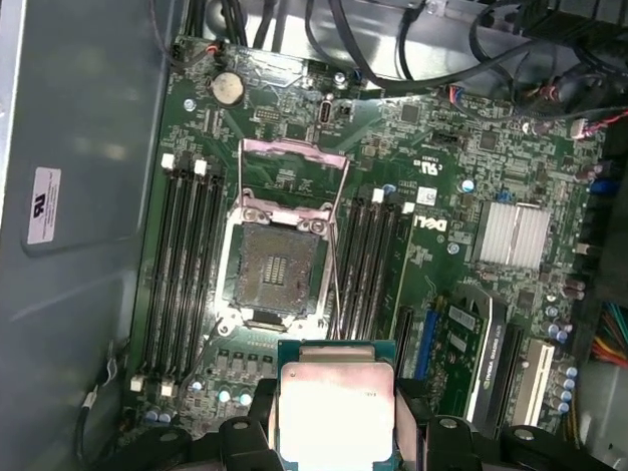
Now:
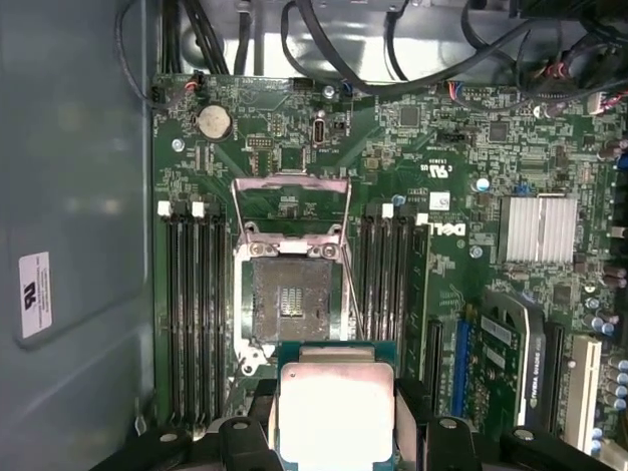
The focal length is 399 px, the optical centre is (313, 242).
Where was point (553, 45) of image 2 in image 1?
[547, 70]
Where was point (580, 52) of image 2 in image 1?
[570, 79]
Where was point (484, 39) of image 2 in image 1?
[487, 53]
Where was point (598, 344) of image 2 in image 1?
[551, 348]
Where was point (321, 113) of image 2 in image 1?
[330, 96]
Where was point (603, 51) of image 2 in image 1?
[590, 83]
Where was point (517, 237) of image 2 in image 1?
[492, 239]
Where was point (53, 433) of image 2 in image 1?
[37, 344]
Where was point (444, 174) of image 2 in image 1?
[434, 172]
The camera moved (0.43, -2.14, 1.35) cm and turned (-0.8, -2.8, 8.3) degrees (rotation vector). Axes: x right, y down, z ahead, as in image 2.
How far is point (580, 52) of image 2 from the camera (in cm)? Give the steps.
Same point in image 1: (570, 79)
Lens distortion: small
Without the rotation = (570, 79) rotated by (0.8, 2.8, -8.3) degrees = (572, 29)
Shift in y = 29 - 52 = -23 px
Pixels from centre = 29 - 242 = -213 px
Depth = (focal length * move down - pixels from centre * move ahead) / shift = (399 * (-2.14) - (-213) * 1.35) / (-23) = (-853.86 - (-287.55)) / (-23) = -566.31 / (-23) = 24.6 cm
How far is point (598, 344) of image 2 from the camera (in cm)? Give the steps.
Same point in image 1: (551, 348)
Lens distortion: small
Without the rotation = (551, 348) rotated by (0.8, 2.8, -8.3) degrees = (590, 308)
Shift in y = 308 - 344 = -36 px
Pixels from centre = 308 - 242 = 66 px
Depth = (focal length * move down - pixels from centre * move ahead) / shift = (399 * (-2.14) - 66 * 1.35) / (-36) = (-853.86 - 89.1) / (-36) = -942.96 / (-36) = 26.2 cm
